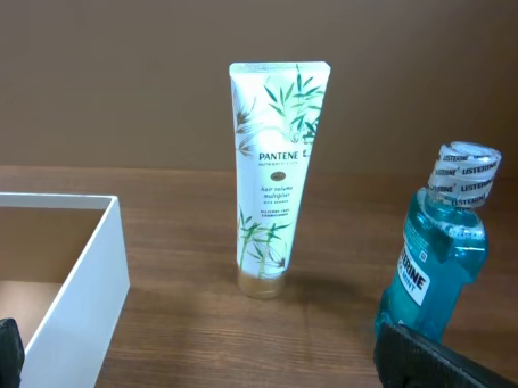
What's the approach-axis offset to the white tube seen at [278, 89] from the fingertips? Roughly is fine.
The forward distance from the fingertips along the gripper's axis to the white tube is 22 cm.
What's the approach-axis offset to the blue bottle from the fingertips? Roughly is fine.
The forward distance from the fingertips along the gripper's axis to the blue bottle is 12 cm.
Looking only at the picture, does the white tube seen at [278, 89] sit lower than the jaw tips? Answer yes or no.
No.
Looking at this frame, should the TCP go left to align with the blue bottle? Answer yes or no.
No
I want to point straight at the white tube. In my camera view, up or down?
In this camera frame, the fingers aim at the white tube once they move up.
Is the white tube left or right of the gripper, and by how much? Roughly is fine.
Measured sideways from the fingers, the position of the white tube is 5 cm right.
